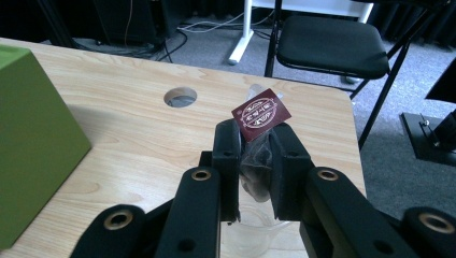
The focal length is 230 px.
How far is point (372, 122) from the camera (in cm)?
85.1
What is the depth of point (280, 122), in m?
0.092
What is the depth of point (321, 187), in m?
0.065
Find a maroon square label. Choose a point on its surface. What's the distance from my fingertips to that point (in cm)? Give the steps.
Where the fingertips would meet: pixel (246, 142), depth ≈ 11.2 cm
Maroon square label: pixel (261, 114), depth ≈ 9.7 cm
Forward = object depth - fingertip depth = 9.7 - 11.2 = -1.5 cm
Right of the fingertips ≈ 0.5 cm
Down from the fingertips ≈ -1.2 cm
Straight-line distance = √(forward² + right² + down²) = √((-1.5)² + 0.5² + (-1.2)²) = 2.0 cm
